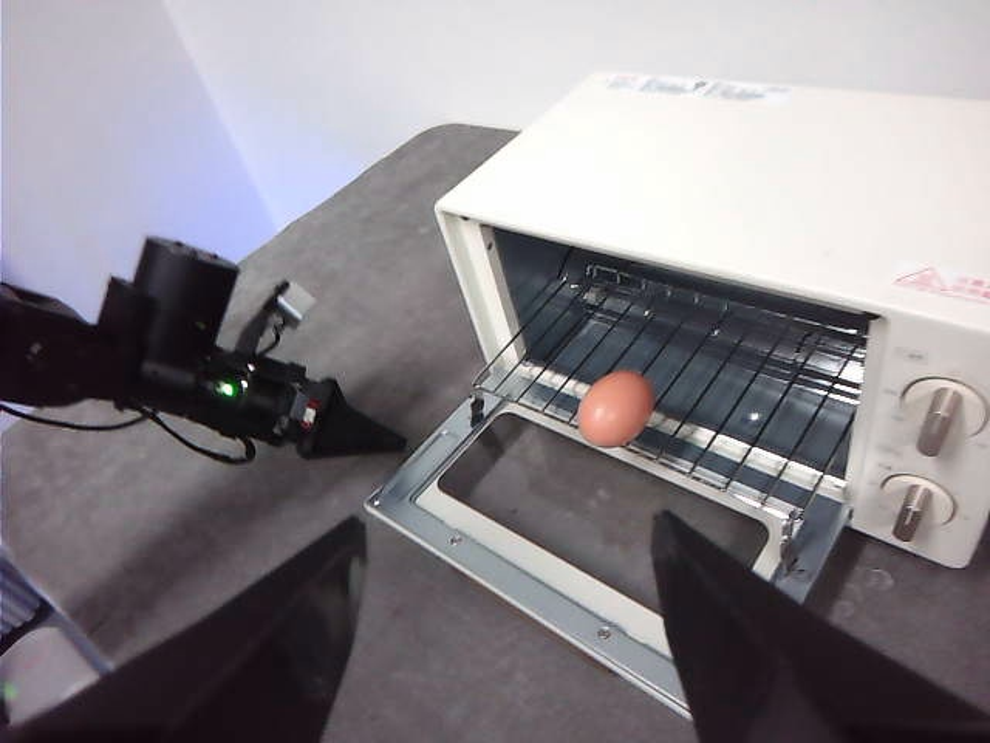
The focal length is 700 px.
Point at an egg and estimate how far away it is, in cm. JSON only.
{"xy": [616, 406], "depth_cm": 46.5}
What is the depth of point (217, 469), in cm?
63.0
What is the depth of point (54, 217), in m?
1.313
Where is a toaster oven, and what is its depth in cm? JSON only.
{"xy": [771, 248], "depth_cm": 36.8}
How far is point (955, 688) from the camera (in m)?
0.382
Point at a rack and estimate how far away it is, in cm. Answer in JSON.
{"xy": [754, 383], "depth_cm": 53.7}
